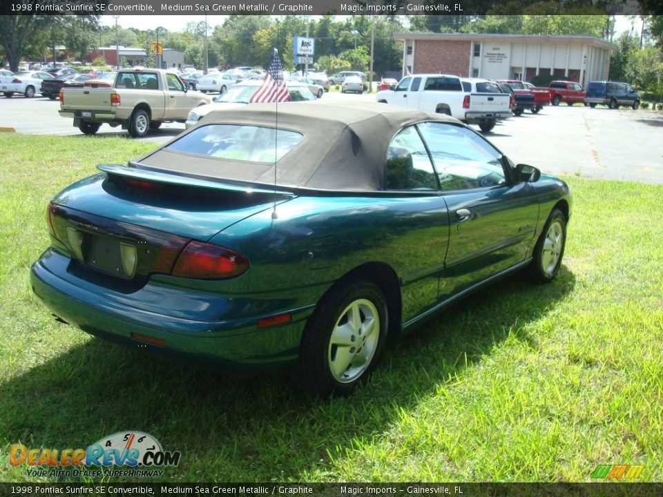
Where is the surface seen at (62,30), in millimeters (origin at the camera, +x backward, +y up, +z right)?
(-66312, 22131, -27236)

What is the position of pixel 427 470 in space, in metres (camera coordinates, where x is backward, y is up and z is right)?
(-2.82, -0.96, 0.41)

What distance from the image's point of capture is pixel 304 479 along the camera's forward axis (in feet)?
9.09

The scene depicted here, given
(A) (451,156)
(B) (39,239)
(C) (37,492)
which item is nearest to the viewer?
(C) (37,492)

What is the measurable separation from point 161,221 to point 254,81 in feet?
47.3

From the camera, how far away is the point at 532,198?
16.4 ft

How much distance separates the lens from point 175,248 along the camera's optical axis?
2.91 metres

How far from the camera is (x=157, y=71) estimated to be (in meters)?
17.5

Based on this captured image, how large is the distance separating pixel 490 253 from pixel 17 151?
9164 mm

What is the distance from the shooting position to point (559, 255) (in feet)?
18.6

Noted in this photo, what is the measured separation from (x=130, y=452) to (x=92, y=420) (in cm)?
35

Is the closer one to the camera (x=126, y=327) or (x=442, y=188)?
(x=126, y=327)

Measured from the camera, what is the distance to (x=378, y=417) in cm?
321

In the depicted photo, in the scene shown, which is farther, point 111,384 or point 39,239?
point 39,239

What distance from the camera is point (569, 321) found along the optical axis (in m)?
4.55

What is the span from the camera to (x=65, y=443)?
9.71ft

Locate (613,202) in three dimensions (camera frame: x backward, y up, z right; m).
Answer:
(-9.09, 0.64, 3.91)

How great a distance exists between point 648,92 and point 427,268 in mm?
63563

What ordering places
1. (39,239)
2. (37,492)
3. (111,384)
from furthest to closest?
1. (39,239)
2. (111,384)
3. (37,492)

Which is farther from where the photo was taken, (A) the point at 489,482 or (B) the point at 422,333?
(B) the point at 422,333

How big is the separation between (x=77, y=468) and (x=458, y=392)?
1.91 m

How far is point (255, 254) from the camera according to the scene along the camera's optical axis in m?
2.86

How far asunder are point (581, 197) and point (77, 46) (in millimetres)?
77388
